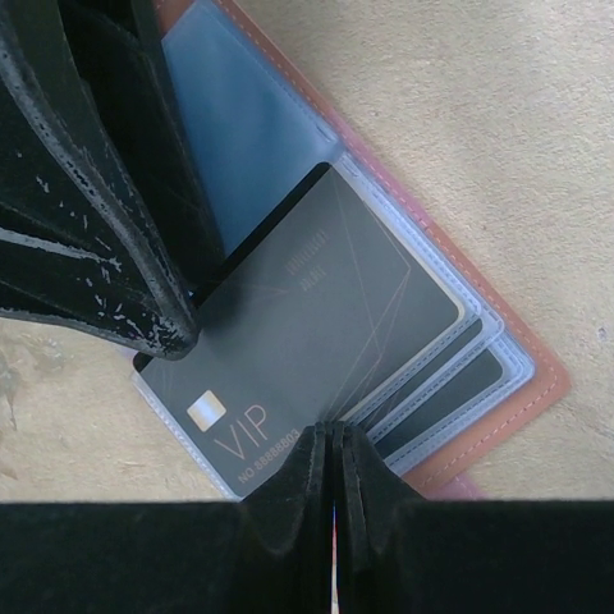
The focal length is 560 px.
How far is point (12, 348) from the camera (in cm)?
19.8
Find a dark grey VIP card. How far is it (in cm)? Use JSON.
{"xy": [330, 307], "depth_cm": 15.4}
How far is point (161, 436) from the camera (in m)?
0.188
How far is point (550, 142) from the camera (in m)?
0.143
